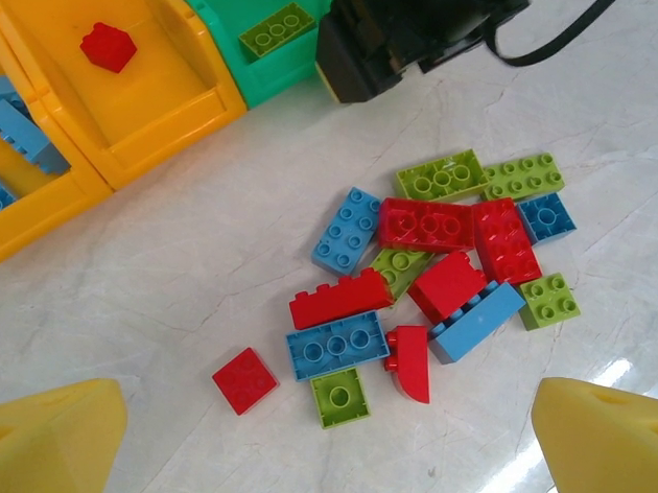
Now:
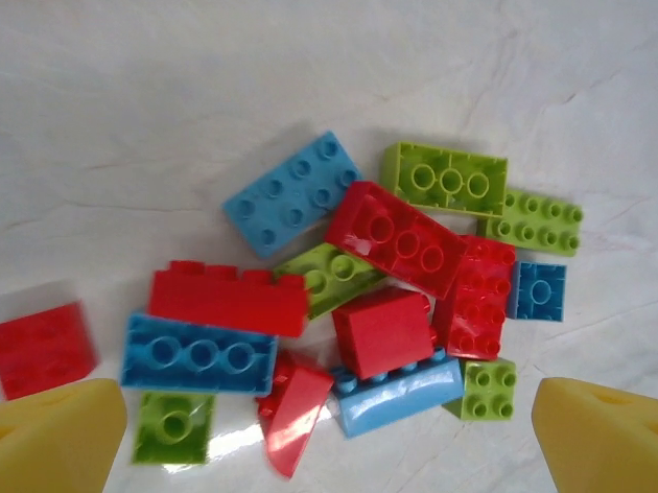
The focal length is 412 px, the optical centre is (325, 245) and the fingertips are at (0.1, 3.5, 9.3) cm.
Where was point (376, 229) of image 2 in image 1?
[405, 223]
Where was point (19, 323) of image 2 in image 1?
[227, 367]
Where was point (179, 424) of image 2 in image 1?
[341, 395]
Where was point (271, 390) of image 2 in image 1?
[389, 351]
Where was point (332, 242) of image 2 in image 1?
[383, 243]
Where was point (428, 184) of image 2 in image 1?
[428, 187]
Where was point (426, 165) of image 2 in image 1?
[421, 177]
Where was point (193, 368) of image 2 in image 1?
[335, 356]
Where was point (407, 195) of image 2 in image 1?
[417, 199]
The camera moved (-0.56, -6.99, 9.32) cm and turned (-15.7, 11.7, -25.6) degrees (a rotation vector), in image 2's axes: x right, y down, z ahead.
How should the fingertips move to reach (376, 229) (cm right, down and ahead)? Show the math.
Same point in image 1: (405, 223)
Lens distortion: small
With the camera's turn undone = (405, 223) rotated by (15.7, -11.7, 25.6) degrees = (351, 130)
Shift in y = 130 − 229 = -99 px
Pixels from centre = 130 − 245 = -115 px
Depth = (focal length × move down − pixels from centre × move ahead) / shift = (412 × (-6.99) − (-115) × 9.32) / (-99) = (-2879.88 − (-1071.8)) / (-99) = -1808.08 / (-99) = 18.3 cm
Right of the camera = (x − centre x) × depth / focal length = (376 − 325) × 18.3 / 412 = 2.3 cm
Down from the camera = (y − centre y) × depth / focal length = (229 − 245) × 18.3 / 412 = -0.7 cm
From the fingertips = (right, down, depth) − fingertips = (2.3, -0.7, 18.3) − (0.1, 3.5, 9.3) = (2.2, -4.2, 9.0) cm
Between the fingers? no
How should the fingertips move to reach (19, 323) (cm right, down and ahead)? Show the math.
Same point in image 1: (227, 367)
Lens distortion: small
With the camera's turn undone = (227, 367) rotated by (15.7, -11.7, 25.6) degrees = (117, 183)
Shift in y = 183 − 323 = -140 px
Pixels from centre = 183 − 245 = -62 px
Depth = (focal length × move down − pixels from centre × move ahead) / shift = (412 × (-6.99) − (-62) × 9.32) / (-140) = (-2879.88 − (-577.84)) / (-140) = -2302.04 / (-140) = 16.4 cm
Right of the camera ≈ -12.4 cm
Down from the camera ≈ 3.1 cm
From the fingertips = (right, down, depth) − fingertips = (-12.4, 3.1, 16.4) − (0.1, 3.5, 9.3) = (-12.5, -0.4, 7.1) cm
Between the fingers? no
